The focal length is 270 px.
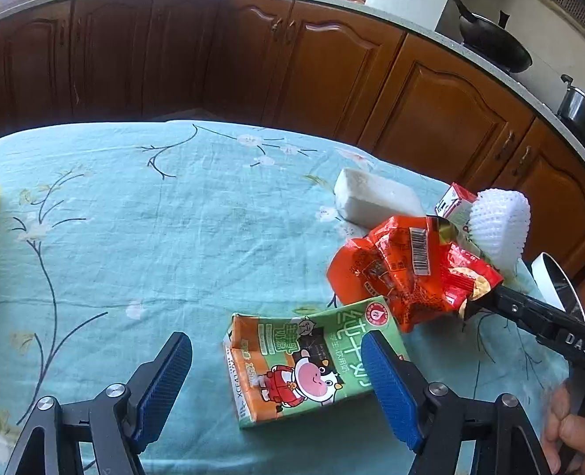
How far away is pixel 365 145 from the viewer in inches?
35.92

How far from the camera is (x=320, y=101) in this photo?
0.934m

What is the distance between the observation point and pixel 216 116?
4.310 ft

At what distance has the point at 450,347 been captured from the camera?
0.181 meters

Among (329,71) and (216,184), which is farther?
(329,71)

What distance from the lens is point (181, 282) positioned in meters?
0.162

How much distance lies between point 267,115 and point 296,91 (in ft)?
0.652

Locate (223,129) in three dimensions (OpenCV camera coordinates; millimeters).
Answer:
(-82, -134, 308)

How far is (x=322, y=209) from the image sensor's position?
253mm

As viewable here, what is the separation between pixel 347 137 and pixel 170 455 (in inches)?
39.76

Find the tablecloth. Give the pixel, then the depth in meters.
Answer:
(149, 244), 0.173 meters

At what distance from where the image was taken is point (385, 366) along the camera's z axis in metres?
0.089

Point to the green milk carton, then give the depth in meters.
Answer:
[308, 367], 0.109 meters

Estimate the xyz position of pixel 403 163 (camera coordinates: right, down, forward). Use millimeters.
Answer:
(378, -255, 849)

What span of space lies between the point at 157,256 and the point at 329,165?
0.222 meters

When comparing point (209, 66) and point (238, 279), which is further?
point (209, 66)

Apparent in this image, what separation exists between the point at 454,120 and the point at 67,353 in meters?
0.937

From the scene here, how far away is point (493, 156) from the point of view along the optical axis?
2.051 feet

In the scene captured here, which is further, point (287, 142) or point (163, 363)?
point (287, 142)
